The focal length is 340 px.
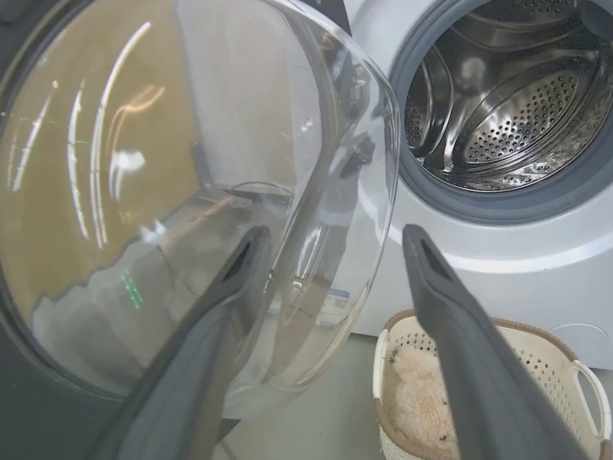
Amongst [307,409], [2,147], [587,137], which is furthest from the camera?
[307,409]

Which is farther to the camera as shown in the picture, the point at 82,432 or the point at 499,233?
the point at 499,233

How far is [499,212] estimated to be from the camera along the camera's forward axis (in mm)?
471

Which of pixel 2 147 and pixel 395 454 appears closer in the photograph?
pixel 2 147

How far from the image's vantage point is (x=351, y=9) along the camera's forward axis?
373 mm

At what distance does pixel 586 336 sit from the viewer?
522mm

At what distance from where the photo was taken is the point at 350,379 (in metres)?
0.635

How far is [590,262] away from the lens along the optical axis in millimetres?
448

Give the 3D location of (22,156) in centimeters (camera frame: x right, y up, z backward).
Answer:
(-12.0, 3.1, -14.9)

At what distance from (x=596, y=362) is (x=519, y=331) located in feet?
0.638

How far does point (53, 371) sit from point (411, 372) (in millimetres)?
439

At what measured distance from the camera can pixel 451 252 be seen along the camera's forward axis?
0.525 m

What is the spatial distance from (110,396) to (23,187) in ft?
0.415

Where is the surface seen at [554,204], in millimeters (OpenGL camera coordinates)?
(353, 35, -438)

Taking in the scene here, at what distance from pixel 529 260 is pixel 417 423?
0.964 feet

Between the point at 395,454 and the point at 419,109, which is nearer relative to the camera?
the point at 395,454

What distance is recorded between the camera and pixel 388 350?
52.7 cm

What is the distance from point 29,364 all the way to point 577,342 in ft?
2.345

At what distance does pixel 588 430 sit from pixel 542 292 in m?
0.193

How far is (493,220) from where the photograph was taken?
1.570ft

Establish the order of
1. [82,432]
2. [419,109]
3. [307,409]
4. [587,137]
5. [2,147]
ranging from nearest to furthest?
[2,147], [82,432], [587,137], [307,409], [419,109]

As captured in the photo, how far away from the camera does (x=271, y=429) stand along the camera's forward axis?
1.893ft

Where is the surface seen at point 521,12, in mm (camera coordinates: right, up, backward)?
(417, 426, -584)
